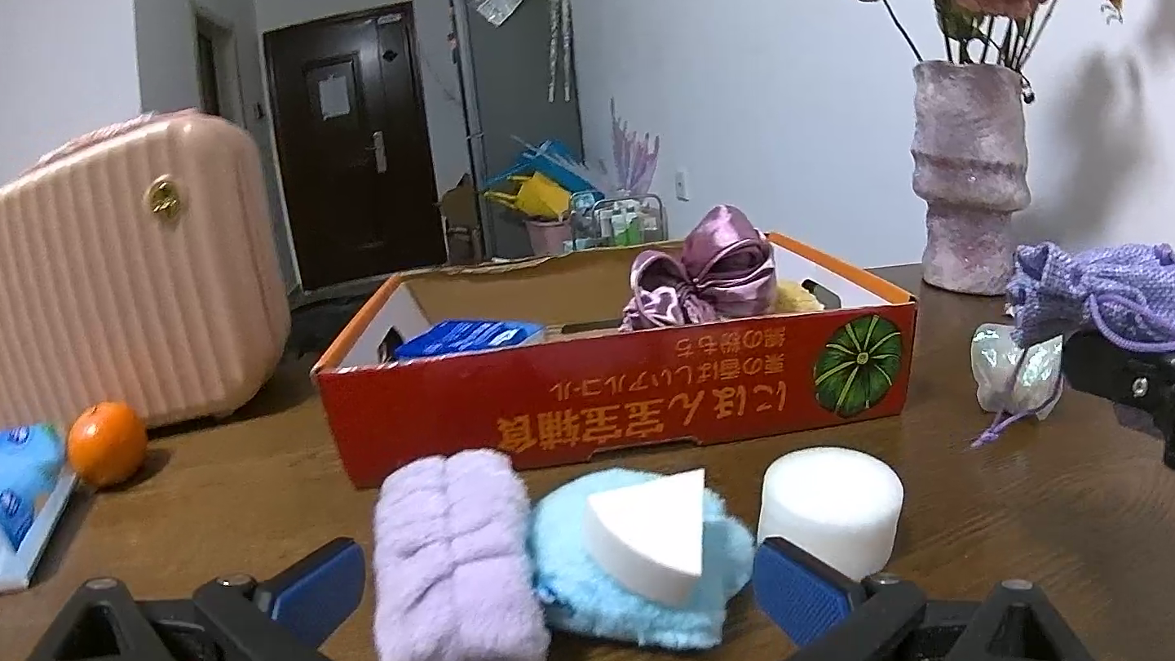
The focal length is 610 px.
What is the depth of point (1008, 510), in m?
0.229
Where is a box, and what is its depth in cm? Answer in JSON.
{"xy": [620, 388], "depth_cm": 30.1}
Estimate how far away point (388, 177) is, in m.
4.317
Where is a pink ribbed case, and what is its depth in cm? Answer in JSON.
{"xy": [105, 271], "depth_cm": 34.9}
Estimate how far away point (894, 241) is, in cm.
92.9
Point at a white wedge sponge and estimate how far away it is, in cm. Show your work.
Pixel: (649, 539)
Endpoints: (643, 596), (645, 482)
Apparent size = sqrt((645 - 643)^2 + (596 - 482)^2) = 114 px
True size ≈ 3.6 cm
Depth = focal length * true size / apparent size = 610 * 3.6 / 114 = 19.3 cm
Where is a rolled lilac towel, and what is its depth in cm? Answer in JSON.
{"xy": [454, 554], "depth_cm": 19.6}
